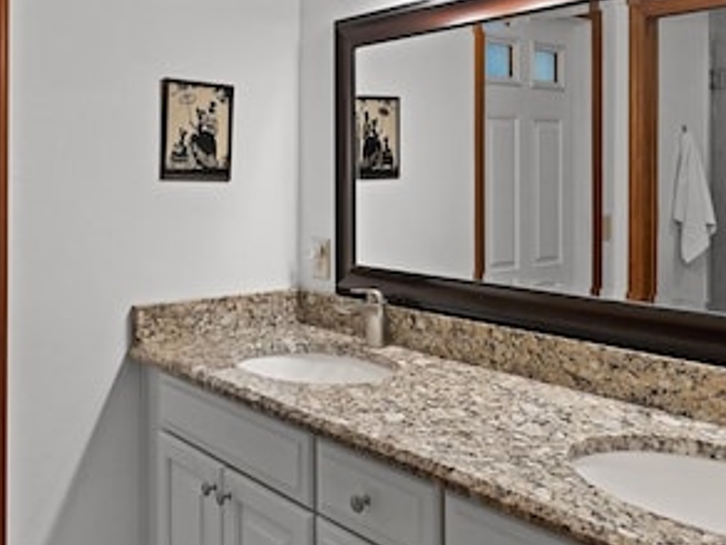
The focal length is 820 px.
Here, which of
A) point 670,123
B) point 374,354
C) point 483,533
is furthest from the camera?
point 374,354

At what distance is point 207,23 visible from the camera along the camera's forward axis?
226cm

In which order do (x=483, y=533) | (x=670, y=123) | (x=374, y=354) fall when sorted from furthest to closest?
1. (x=374, y=354)
2. (x=670, y=123)
3. (x=483, y=533)

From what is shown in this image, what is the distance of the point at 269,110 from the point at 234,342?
70cm

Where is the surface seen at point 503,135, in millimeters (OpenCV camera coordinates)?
(336, -338, 2024)

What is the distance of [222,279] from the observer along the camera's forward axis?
2374mm

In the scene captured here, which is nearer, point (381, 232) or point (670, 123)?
point (670, 123)

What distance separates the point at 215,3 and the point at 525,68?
0.91 metres

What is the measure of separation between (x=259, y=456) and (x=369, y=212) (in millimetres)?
820

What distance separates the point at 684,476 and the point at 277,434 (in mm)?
758

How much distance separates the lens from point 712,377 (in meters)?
1.65

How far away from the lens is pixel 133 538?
2.26 meters

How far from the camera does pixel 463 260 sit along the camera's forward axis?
213 cm

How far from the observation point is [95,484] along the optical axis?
2.17 metres

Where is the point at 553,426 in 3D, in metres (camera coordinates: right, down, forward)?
(0.34, 0.28, 1.61)

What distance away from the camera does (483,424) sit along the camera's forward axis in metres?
1.61

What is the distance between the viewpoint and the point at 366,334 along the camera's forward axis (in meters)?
2.28

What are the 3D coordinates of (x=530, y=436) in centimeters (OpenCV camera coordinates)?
(29, 28, 154)

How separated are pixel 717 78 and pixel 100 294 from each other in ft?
4.96

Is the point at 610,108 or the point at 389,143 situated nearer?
the point at 610,108

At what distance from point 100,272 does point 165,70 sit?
578 mm

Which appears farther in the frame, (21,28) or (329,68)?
(329,68)

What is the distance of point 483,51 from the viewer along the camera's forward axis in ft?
6.63
